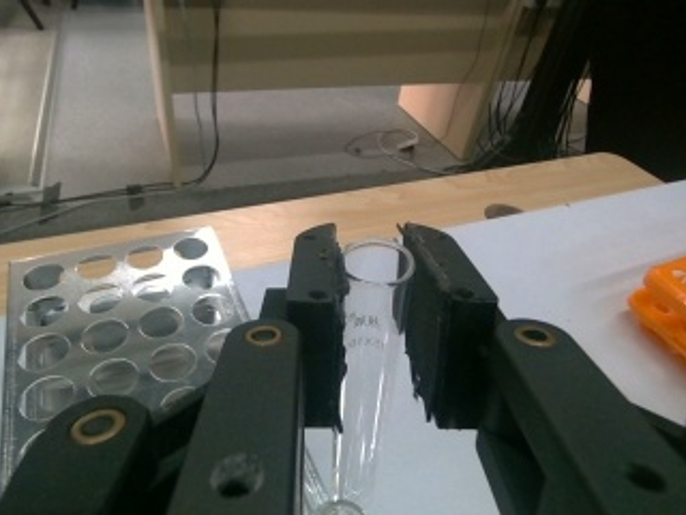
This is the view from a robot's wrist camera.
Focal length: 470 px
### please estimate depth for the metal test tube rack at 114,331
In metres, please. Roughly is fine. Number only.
0.20

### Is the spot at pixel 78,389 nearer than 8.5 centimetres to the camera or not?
no

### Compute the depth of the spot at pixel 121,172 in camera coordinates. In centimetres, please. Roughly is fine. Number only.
162

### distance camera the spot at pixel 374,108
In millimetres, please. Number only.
2290

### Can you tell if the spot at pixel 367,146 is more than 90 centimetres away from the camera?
yes

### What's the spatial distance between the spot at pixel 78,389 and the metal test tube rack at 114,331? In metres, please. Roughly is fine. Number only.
0.03

